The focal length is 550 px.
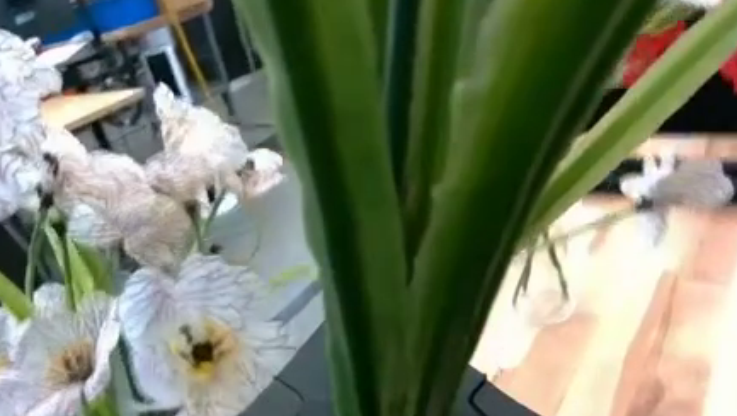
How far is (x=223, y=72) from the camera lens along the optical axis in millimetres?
4130

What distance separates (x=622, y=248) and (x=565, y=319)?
131 mm

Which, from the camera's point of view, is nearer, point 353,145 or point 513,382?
point 353,145

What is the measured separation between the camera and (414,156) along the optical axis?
0.220 ft

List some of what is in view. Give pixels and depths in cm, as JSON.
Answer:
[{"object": "held green stems", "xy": [395, 232], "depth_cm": 6.3}]

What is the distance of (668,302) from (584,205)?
19.7 cm

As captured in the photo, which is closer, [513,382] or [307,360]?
[307,360]

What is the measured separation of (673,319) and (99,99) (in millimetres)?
2205

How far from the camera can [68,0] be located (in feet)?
9.32

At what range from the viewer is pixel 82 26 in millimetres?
2908

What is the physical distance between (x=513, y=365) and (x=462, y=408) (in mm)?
444

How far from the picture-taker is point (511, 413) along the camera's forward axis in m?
0.07

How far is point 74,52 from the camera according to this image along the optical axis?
2774 mm

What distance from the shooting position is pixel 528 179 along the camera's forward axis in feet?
0.21

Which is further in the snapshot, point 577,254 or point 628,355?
point 577,254

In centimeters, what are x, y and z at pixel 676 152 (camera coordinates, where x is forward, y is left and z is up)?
(75.8, -39.7, 7.0)

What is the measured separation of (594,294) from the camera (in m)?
0.55

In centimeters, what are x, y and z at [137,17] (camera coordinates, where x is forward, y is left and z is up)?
(323.0, 138.9, 113.7)
